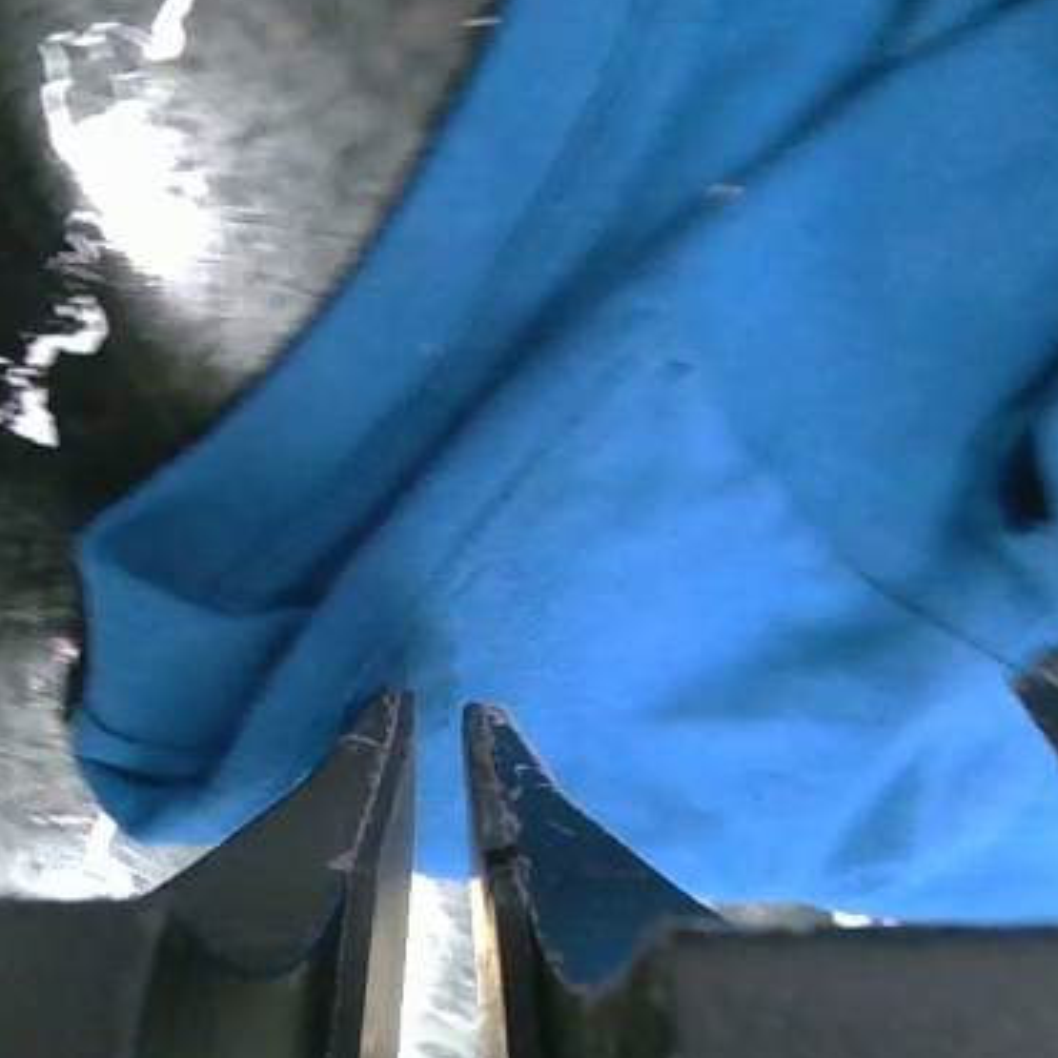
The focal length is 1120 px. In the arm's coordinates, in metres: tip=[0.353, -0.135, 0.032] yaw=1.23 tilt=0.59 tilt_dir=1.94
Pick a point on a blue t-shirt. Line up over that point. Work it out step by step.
Blue t-shirt: at (756, 393)
Where the gripper would land: (400, 681)
Gap right in the image ≈ 0.057 m
Gap up in the image ≈ 0.036 m
Image right, in the arm's axes = (cos(yaw), sin(yaw)) = (cos(1.23), sin(1.23)) = (0.334, 0.942)
Image up, in the arm's axes = (-sin(yaw), cos(yaw)) = (-0.942, 0.334)
Move = gap right · image right + gap up · image up = 0.057 · (0.334, 0.942) + 0.036 · (-0.942, 0.334) = (-0.015, 0.066) m
New position = tip + move = (0.353, -0.135) + (-0.015, 0.066) = (0.338, -0.069) m
Distance to move = √((-0.015)² + 0.066²) = 0.068 m
Lined up before moving (within 0.02 m)? 0.068 ≥ 0.02, so no
